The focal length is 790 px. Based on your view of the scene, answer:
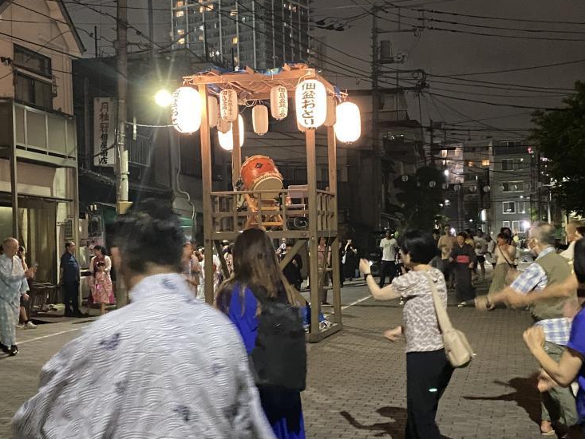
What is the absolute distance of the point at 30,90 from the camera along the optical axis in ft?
77.2

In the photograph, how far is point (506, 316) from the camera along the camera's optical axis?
18.9 meters

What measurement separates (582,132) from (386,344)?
672 inches

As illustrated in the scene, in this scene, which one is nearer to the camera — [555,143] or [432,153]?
[555,143]

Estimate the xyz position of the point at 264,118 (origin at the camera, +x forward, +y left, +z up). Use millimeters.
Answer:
(19436, 684, 2473)

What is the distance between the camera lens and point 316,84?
49.4 feet

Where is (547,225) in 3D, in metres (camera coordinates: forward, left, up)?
(7.25, -2.33, -0.06)

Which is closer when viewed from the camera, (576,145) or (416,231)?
(416,231)

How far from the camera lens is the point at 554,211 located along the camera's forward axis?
78038 millimetres

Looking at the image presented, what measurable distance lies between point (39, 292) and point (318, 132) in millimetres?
34782

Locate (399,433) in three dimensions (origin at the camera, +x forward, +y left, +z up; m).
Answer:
(7.81, -1.06, -2.12)

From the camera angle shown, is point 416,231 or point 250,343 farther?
point 416,231

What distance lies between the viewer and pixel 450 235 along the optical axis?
82.9 feet

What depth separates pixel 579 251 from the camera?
374cm

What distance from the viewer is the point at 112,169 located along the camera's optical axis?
31254 mm

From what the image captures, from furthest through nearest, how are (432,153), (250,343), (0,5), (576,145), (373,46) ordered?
1. (432,153)
2. (373,46)
3. (576,145)
4. (0,5)
5. (250,343)

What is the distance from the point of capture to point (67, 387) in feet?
7.80

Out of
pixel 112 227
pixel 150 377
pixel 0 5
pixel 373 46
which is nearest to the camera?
pixel 150 377

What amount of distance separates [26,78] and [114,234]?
72.7 feet

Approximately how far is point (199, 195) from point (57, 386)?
122ft

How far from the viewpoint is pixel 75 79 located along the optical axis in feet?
103

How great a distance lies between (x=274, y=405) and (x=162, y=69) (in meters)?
31.5

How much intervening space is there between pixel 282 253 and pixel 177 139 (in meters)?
14.2
